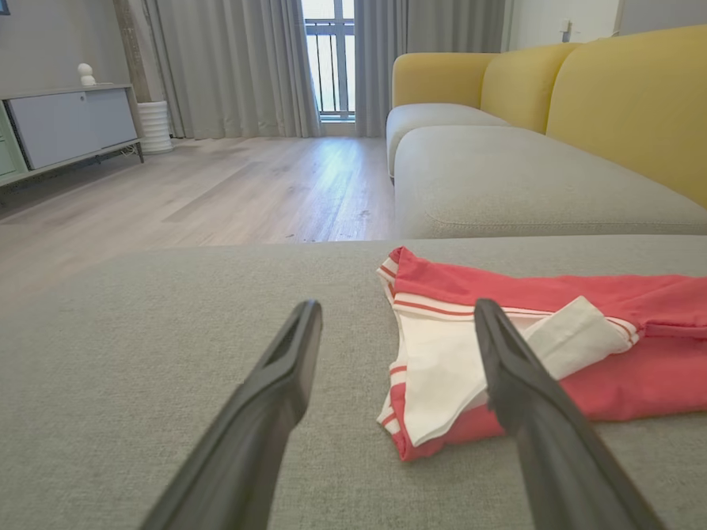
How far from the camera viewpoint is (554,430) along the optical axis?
6.2 centimetres

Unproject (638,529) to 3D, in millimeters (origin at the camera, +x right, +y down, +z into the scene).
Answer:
(38, 35, 45)

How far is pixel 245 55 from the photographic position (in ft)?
11.49

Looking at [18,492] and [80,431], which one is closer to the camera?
[18,492]

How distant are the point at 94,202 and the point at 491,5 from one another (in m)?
3.23

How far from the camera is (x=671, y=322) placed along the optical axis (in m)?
0.22

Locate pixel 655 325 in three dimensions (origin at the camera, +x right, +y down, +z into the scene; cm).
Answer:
(19.1, 3.8, 22.2)

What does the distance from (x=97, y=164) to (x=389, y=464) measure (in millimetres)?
3267

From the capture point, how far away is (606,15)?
1584mm

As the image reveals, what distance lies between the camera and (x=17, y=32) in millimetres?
2238

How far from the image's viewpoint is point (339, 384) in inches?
9.42

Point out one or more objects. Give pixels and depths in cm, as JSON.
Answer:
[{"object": "wooden floor", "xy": [206, 192], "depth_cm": 208.7}]

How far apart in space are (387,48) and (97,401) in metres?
3.69

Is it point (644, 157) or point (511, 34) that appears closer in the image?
point (644, 157)

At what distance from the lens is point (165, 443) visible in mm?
216

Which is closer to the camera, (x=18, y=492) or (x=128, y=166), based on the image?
(x=18, y=492)

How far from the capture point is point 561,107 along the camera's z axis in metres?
1.38

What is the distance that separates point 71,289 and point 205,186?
6.223ft
